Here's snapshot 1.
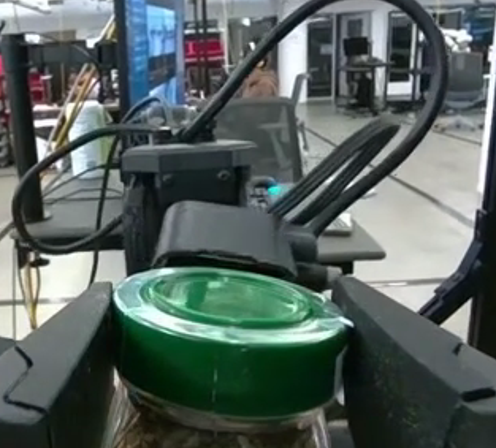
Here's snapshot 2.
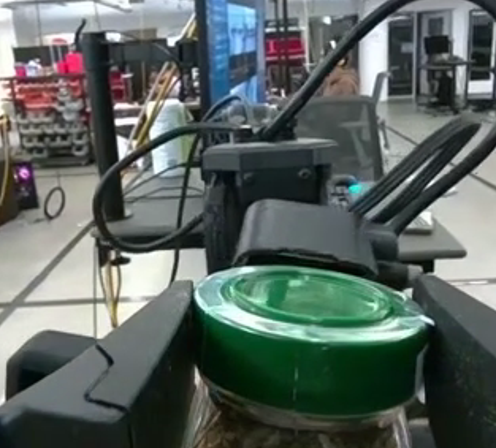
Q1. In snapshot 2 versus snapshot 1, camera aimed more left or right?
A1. left

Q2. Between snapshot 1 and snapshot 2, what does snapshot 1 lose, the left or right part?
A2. left

